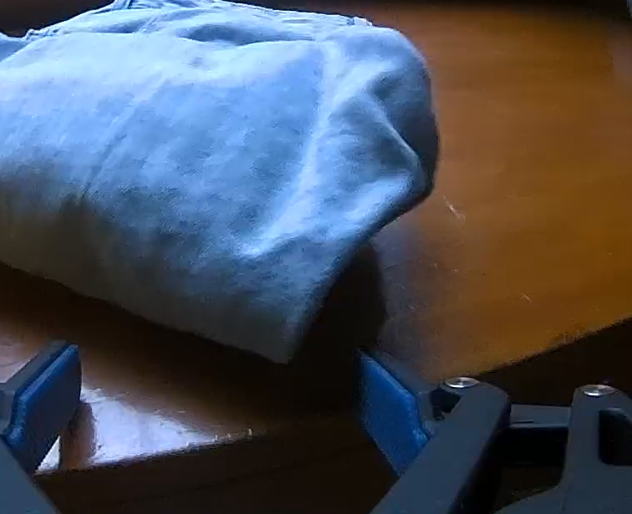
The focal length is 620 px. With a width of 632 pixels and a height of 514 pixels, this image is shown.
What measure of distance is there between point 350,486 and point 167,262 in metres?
0.076

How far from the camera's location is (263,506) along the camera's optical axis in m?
0.152

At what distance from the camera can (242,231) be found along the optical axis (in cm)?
15.0

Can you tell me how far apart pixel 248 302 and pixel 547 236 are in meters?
0.146

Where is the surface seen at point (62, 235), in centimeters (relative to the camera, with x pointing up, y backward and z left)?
(0.5, -15.9, 6.8)

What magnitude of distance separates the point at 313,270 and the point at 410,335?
2.29 inches

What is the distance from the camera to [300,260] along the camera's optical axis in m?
0.145

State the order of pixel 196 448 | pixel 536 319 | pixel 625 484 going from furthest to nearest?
pixel 536 319 → pixel 196 448 → pixel 625 484

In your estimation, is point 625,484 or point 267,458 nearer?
point 625,484

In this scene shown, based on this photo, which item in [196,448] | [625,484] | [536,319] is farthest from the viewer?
[536,319]

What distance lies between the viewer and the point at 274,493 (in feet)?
0.500

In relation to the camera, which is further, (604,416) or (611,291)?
(611,291)

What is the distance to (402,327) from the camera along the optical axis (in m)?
0.193

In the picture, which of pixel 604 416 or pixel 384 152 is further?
pixel 384 152

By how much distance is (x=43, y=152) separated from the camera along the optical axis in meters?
0.157

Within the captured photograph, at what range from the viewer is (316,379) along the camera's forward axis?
16.9cm

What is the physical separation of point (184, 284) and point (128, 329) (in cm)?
3.7

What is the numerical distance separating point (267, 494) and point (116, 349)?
0.193ft

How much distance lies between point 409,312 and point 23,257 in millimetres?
119

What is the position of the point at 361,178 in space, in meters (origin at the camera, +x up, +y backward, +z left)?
(0.020, -0.157, -0.012)

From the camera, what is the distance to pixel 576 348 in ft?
0.653

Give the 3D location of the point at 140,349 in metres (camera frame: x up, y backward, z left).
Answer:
(-0.027, -0.172, 0.049)

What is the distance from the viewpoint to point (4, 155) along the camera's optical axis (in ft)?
0.522
